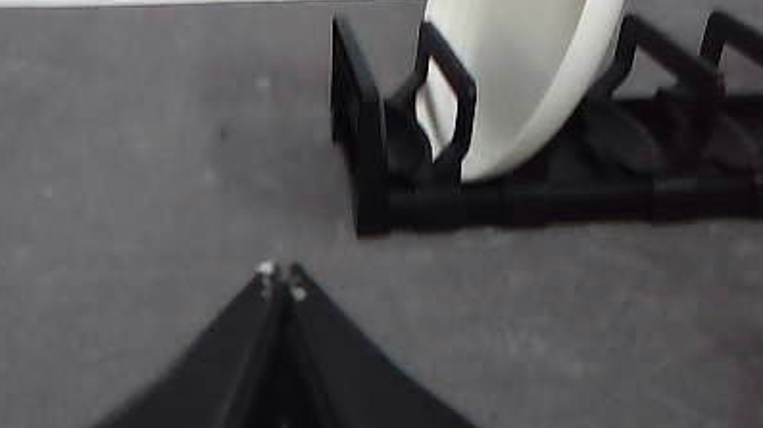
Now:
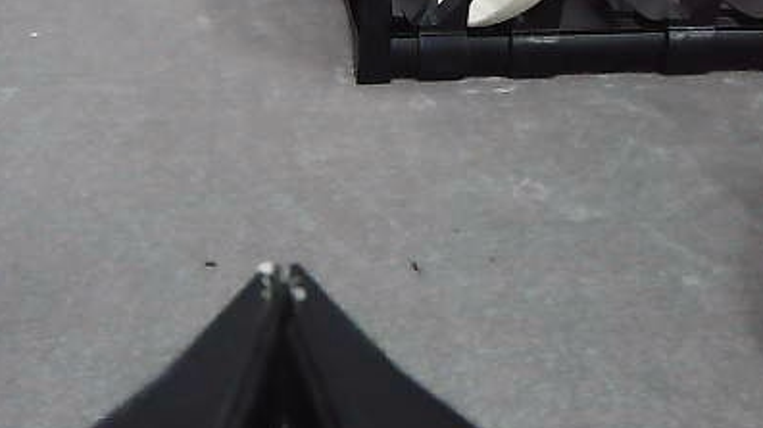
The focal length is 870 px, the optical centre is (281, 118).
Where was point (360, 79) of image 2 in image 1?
[360, 233]
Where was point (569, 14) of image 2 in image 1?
[557, 167]
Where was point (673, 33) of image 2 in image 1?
[657, 184]
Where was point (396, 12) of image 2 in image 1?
[392, 167]
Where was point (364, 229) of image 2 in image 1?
hidden
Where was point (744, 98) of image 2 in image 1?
[730, 247]
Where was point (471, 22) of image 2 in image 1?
[464, 178]
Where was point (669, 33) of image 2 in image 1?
[654, 184]
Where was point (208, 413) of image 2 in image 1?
on the gripper
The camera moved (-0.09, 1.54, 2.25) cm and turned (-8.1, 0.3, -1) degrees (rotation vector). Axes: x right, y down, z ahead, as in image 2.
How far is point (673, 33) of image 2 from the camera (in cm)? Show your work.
In image 1: (657, 184)
Lens distortion: small
Without the rotation = (657, 184) rotated by (8.1, -0.3, 1) degrees = (651, 67)
Disparity in y = 67 - 33 = 34 px
Pixels from centre = 67 - 118 = -51 px
Depth = (focal length * move down - pixels from centre * move ahead) / disparity = (870 * 1.54 - (-51) * 2.25) / 34 = (1339.8 - (-114.75)) / 34 = 1454.55 / 34 = 42.8 cm
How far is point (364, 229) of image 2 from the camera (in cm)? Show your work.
In image 1: hidden, so can't triangulate
Depth by eye ~ 32.7 cm
